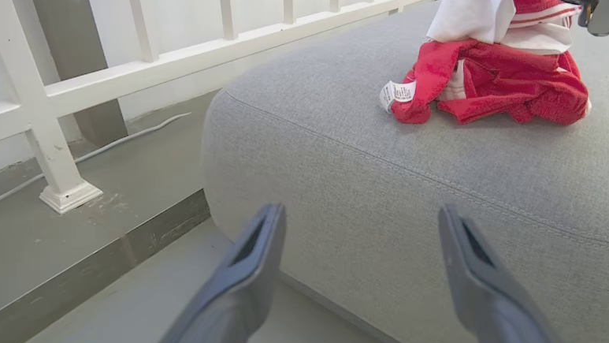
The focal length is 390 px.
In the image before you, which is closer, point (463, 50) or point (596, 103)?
point (463, 50)

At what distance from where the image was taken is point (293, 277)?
49.4 cm

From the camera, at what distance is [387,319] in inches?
16.36

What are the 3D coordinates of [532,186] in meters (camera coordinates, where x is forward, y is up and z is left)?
(0.315, -0.012, -0.198)

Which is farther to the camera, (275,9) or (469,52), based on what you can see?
(275,9)

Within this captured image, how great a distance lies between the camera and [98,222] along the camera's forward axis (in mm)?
632

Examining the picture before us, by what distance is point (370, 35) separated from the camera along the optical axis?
0.567m

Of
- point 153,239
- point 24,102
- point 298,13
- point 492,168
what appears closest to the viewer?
point 492,168

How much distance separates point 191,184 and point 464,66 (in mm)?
517

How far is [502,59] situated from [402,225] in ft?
0.622

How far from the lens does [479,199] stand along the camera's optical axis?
1.060 ft

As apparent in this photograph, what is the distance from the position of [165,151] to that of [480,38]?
0.635m

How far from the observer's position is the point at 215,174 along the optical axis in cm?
50.7

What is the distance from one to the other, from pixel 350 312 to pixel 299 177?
0.205 metres

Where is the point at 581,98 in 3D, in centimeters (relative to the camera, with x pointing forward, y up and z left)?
(33.5, 7.0, -25.8)

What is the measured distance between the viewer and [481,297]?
7.3 centimetres

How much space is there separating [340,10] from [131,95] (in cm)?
59.2

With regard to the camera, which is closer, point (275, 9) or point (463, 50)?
point (463, 50)

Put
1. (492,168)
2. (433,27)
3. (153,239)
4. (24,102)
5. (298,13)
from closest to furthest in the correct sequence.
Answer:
(492,168) < (433,27) < (24,102) < (153,239) < (298,13)

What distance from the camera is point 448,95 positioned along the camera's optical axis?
37.9cm

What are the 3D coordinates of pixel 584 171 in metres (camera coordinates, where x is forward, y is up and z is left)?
(0.320, 0.001, -0.253)

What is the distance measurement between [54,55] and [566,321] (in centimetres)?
91.0

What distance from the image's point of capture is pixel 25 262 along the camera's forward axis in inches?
22.17
